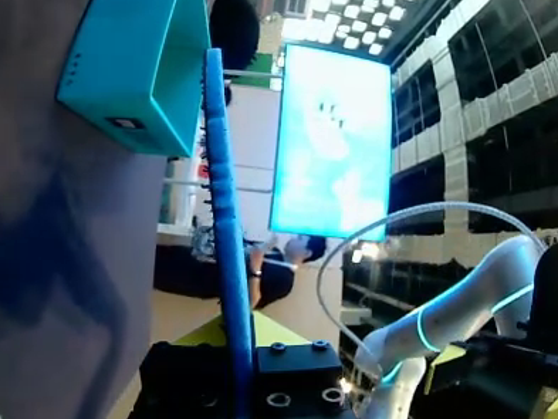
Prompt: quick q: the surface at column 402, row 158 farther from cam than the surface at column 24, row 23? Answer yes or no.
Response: Yes

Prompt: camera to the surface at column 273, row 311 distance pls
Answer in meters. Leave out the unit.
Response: 2.16

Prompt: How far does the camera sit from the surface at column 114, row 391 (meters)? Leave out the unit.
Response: 0.57

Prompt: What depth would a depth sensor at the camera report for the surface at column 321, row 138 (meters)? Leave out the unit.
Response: 1.54

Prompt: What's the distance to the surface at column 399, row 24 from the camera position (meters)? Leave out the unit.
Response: 5.97

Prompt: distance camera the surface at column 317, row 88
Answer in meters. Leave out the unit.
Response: 1.51

